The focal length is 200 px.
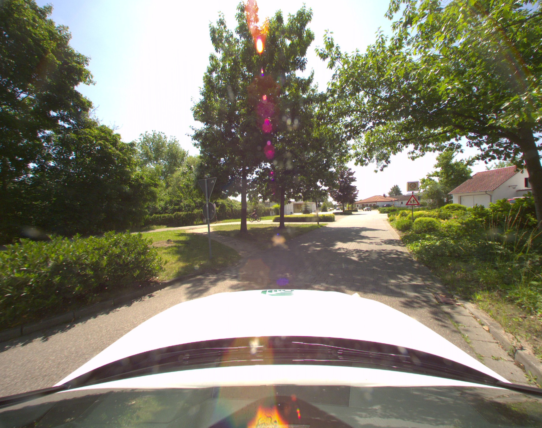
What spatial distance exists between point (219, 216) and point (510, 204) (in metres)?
26.7

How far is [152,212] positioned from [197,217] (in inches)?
207

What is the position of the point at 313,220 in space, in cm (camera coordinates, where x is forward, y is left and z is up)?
(2340, -442, -90)

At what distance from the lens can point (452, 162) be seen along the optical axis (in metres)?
30.8

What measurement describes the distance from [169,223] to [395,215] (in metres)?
25.6

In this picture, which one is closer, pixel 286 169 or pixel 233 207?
pixel 286 169

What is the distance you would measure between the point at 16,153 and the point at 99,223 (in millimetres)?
5653

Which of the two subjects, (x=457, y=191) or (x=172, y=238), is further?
(x=457, y=191)

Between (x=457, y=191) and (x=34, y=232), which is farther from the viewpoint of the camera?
(x=457, y=191)

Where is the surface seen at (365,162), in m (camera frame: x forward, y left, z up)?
(11.80, -5.25, 2.87)

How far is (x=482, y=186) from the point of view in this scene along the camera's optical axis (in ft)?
73.5

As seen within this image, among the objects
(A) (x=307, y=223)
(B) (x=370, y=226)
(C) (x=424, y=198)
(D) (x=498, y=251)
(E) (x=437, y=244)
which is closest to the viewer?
(D) (x=498, y=251)

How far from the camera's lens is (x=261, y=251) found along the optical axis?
8.06 meters

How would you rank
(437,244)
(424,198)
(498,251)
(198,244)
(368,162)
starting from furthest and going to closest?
(424,198) > (368,162) > (198,244) > (437,244) > (498,251)

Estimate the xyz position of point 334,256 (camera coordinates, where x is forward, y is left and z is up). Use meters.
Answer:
(6.55, -1.93, -1.41)

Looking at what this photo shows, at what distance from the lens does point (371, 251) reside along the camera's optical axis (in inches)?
286

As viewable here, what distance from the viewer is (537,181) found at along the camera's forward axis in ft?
20.3

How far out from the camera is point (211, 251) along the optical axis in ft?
22.7

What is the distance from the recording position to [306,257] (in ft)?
21.8

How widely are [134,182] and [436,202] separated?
37498 millimetres

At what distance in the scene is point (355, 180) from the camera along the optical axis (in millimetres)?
42415

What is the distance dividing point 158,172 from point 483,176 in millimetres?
36389

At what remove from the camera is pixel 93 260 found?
344 cm
